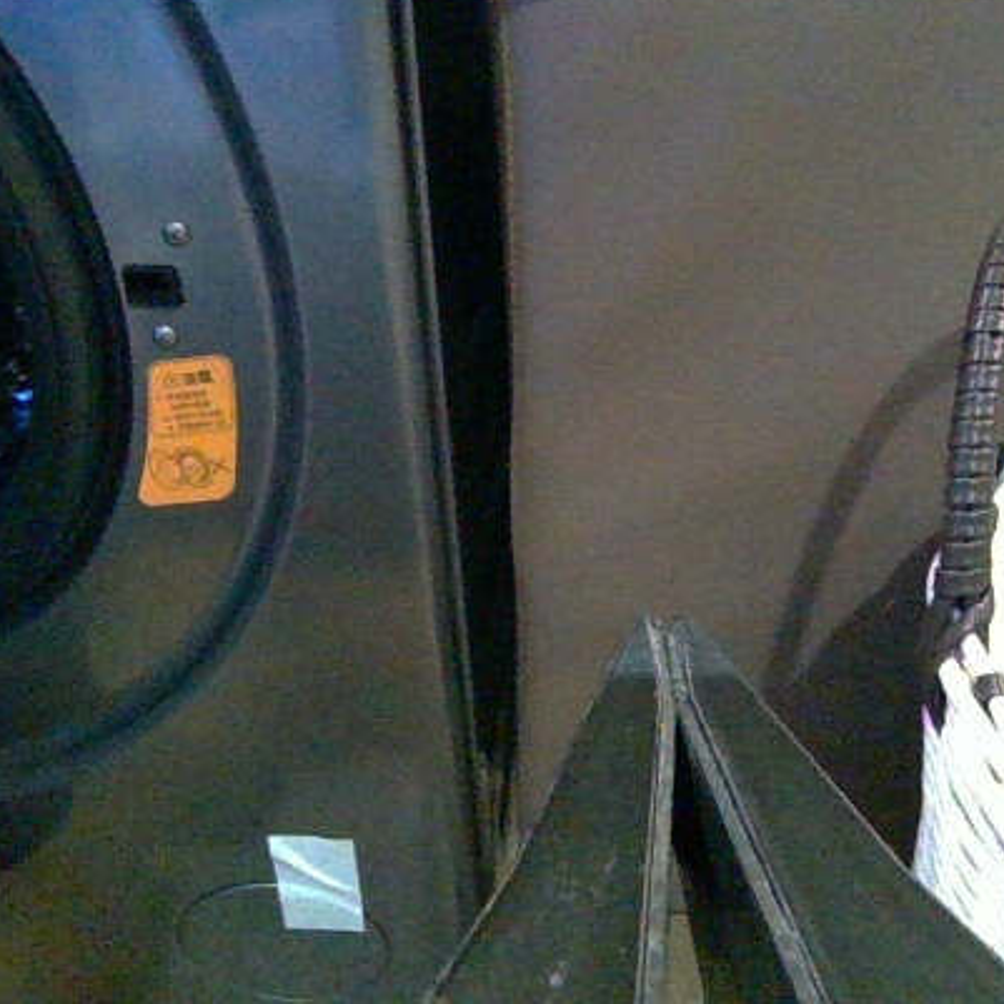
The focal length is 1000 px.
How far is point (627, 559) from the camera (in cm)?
40.7
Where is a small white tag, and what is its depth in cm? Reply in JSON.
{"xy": [316, 867], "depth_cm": 48.8}
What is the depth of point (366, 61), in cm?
28.9
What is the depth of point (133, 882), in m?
0.50
